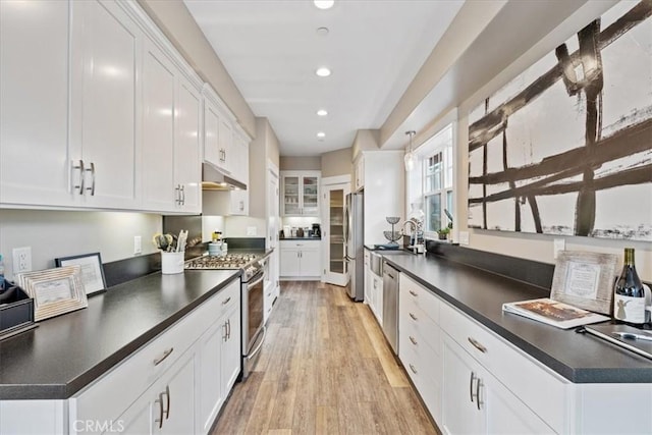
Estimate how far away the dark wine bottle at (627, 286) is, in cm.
114.3
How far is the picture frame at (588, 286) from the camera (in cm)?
133.8
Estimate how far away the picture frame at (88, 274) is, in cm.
158.9
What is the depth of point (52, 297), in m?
1.25
